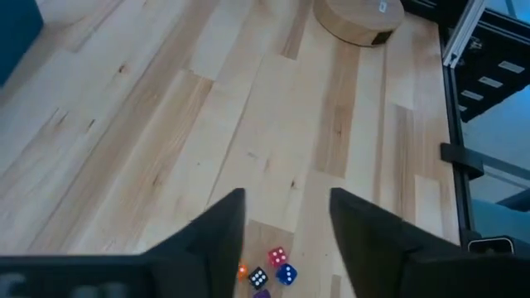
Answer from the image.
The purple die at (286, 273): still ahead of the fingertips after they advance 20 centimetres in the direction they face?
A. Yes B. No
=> B. No
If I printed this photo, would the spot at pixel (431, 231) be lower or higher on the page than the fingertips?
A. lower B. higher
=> A. lower
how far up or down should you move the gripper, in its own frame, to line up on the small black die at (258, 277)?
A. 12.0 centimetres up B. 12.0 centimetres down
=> B. 12.0 centimetres down
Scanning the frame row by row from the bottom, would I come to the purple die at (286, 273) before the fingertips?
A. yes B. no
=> A. yes
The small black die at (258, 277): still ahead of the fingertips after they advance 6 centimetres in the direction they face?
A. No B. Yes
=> B. Yes
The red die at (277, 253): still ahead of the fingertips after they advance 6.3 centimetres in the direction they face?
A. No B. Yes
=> B. Yes
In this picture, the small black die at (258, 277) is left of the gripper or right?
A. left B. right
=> A. left
